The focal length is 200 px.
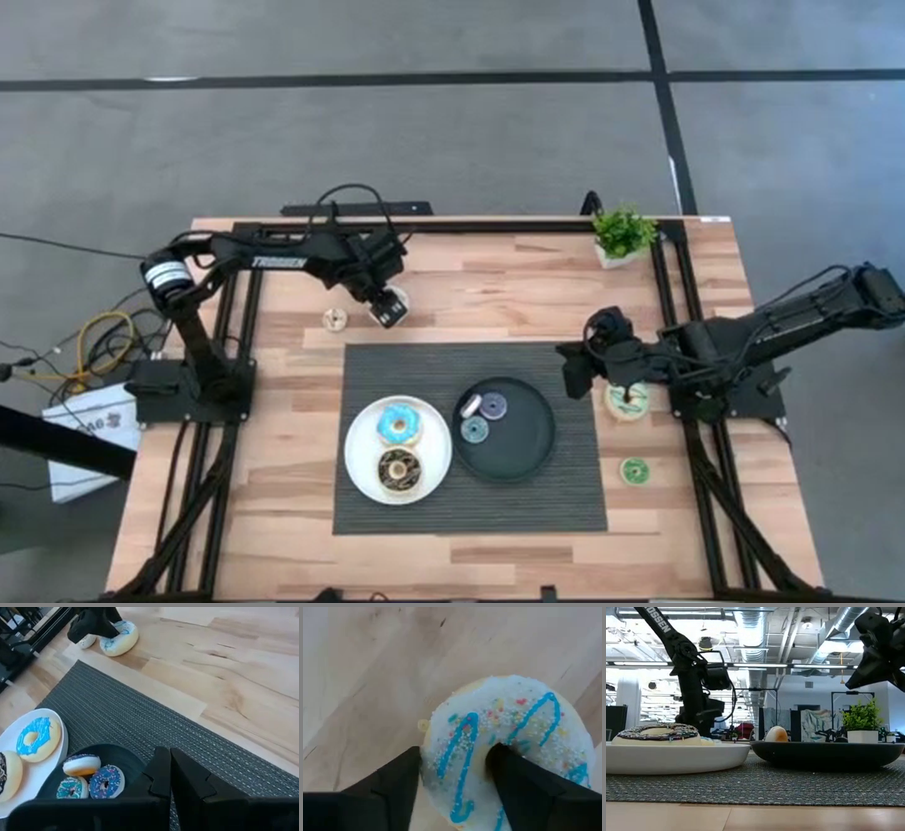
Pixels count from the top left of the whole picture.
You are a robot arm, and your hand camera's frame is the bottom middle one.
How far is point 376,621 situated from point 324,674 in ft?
0.141

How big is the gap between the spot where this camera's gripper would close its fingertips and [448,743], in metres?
0.027

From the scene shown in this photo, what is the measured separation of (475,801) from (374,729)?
0.223 ft

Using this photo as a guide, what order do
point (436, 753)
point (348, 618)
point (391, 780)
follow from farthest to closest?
point (348, 618), point (436, 753), point (391, 780)

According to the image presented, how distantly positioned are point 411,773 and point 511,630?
0.092 metres

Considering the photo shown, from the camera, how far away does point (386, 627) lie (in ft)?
0.363

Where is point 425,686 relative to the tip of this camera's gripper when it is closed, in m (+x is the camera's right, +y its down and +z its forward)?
(-0.018, -0.039, 0.004)

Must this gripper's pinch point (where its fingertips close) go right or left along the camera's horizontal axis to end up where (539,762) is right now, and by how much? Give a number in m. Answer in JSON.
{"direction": "right", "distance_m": 0.034}

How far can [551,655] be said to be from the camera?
115mm

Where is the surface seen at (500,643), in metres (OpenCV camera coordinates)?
(0.026, -0.041, 0.113)

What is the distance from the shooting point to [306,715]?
0.113m

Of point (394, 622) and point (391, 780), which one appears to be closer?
point (391, 780)

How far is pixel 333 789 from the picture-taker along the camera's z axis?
0.117m

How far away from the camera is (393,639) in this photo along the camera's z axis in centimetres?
11.1

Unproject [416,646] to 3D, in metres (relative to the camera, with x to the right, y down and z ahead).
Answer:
(-0.020, -0.041, 0.112)

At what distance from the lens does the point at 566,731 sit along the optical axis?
0.086 meters

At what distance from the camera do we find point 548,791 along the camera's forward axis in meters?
0.062

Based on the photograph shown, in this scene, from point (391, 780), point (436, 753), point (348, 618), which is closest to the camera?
point (391, 780)

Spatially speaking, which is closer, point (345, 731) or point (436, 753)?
point (436, 753)

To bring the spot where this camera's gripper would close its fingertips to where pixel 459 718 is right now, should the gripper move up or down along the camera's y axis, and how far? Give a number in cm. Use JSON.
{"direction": "up", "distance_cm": 2.0}

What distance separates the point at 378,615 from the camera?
4.34 inches

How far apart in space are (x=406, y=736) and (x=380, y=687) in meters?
0.032

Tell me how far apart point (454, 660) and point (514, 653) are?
3.3 cm

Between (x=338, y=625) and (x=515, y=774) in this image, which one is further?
(x=338, y=625)

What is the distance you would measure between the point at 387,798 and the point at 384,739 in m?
0.063

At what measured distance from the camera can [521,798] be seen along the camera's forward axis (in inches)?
3.02

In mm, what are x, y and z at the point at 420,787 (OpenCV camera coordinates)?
(-19, 41, 119)
